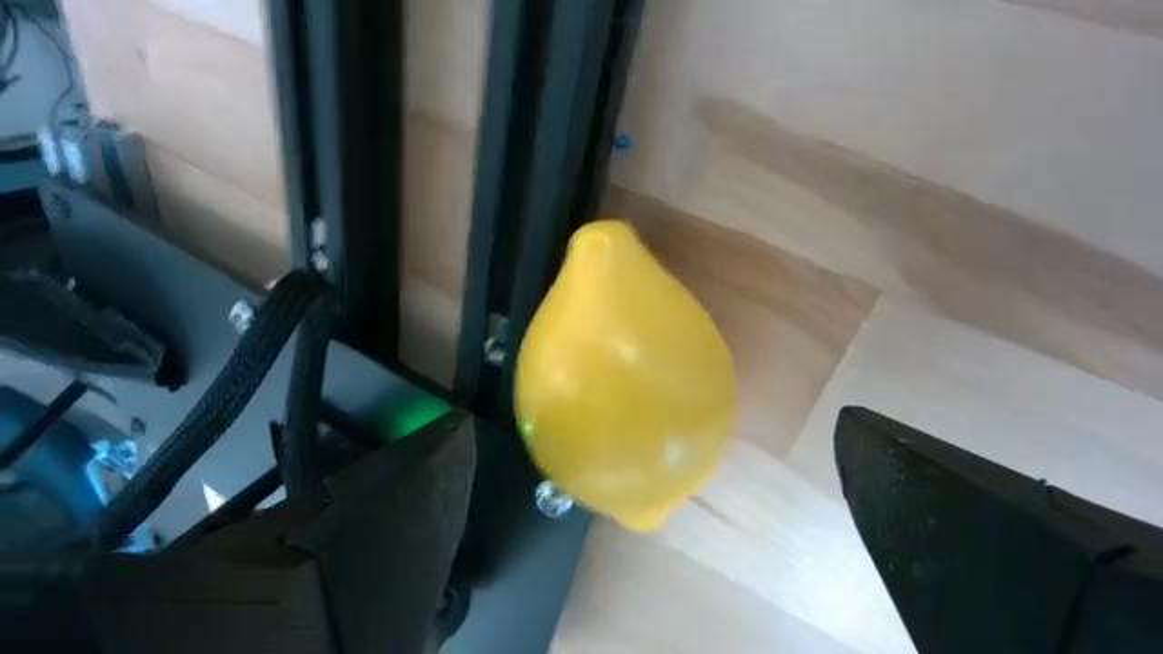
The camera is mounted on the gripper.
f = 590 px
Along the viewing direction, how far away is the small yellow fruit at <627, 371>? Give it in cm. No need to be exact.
11 centimetres
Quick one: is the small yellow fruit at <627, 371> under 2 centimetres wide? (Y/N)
N
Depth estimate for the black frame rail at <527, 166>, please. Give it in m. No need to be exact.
0.12 metres
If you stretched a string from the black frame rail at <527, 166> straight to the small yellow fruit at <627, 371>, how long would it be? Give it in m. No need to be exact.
0.05 metres
